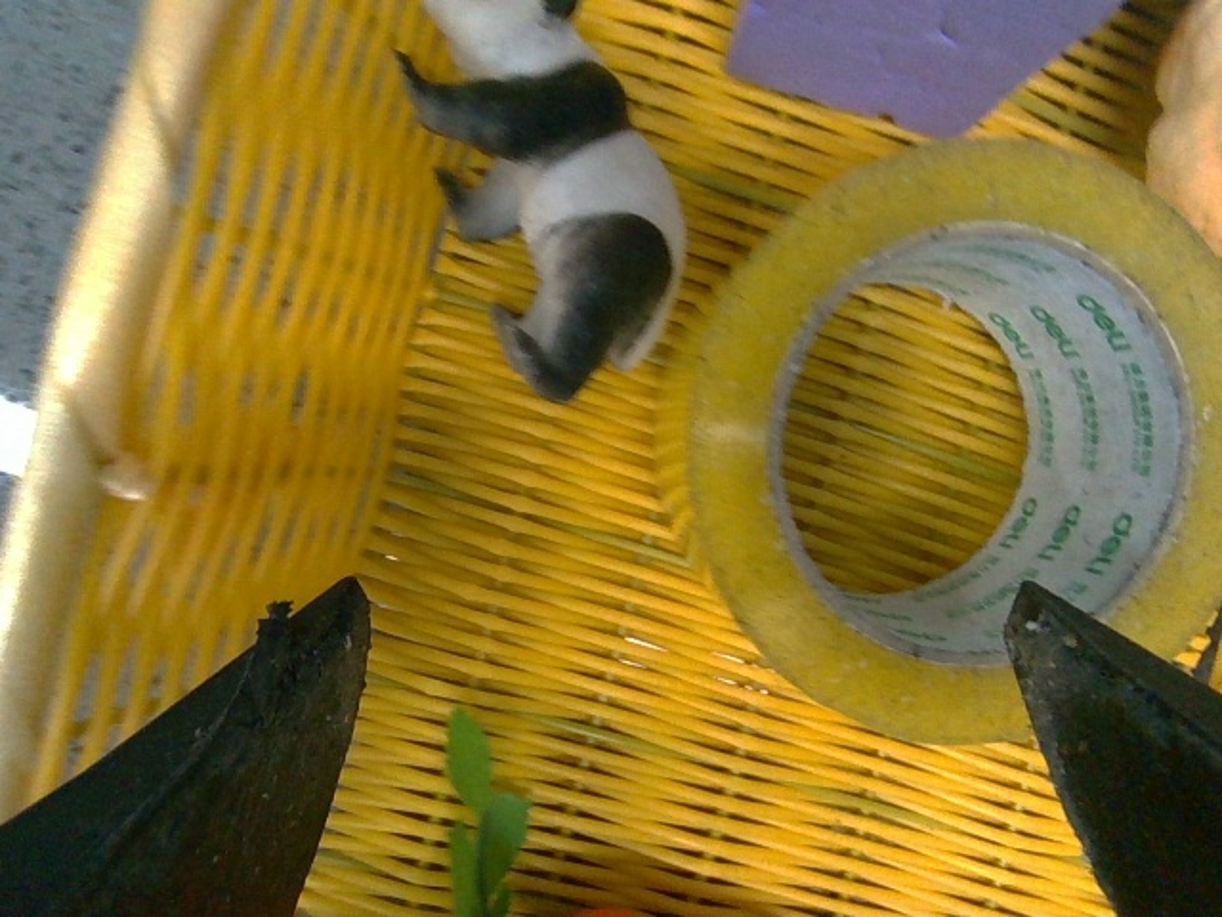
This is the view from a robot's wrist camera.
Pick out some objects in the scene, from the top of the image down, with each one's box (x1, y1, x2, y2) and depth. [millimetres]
yellow woven basket: [0, 0, 1182, 917], 139 mm
purple block: [727, 0, 1123, 136], 149 mm
panda figurine: [397, 0, 685, 401], 142 mm
clear tape roll: [659, 141, 1222, 743], 144 mm
green plastic leaf: [447, 709, 493, 818], 172 mm
green plastic leaf: [479, 793, 531, 904], 176 mm
green plastic leaf: [451, 823, 485, 917], 173 mm

